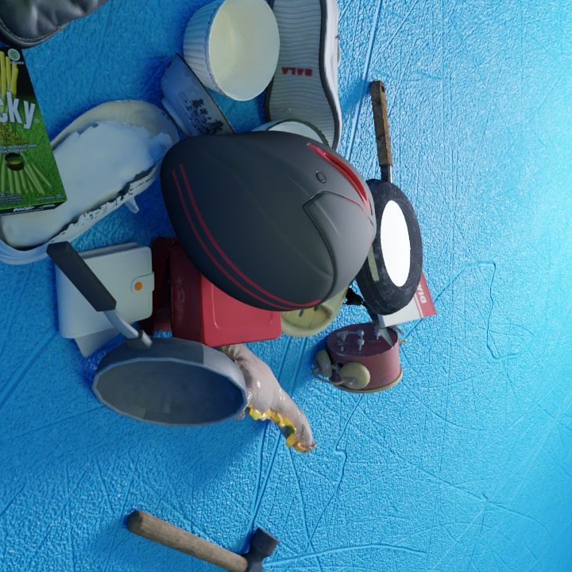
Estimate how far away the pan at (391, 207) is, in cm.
107.0
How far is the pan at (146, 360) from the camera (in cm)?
76.9
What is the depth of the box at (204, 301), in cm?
88.7
